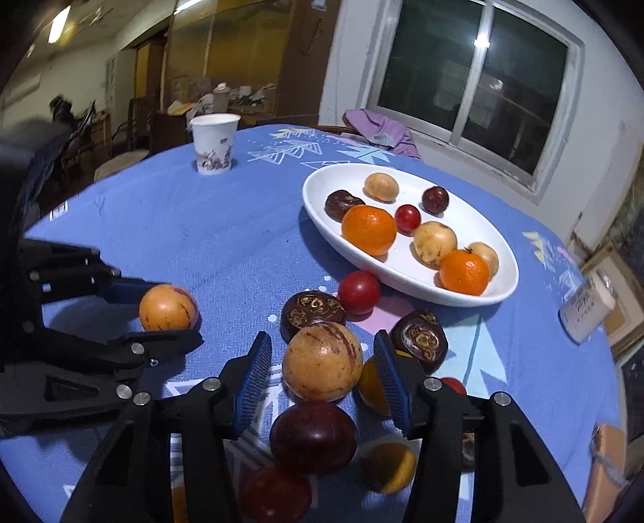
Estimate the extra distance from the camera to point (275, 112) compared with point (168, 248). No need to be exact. approximately 82 centimetres
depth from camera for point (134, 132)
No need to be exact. approximately 122 centimetres
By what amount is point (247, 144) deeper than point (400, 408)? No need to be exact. approximately 37 centimetres
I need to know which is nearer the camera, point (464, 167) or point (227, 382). point (227, 382)
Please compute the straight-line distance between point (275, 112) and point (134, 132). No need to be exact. approximately 124 centimetres
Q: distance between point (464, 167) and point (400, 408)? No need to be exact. approximately 140 centimetres
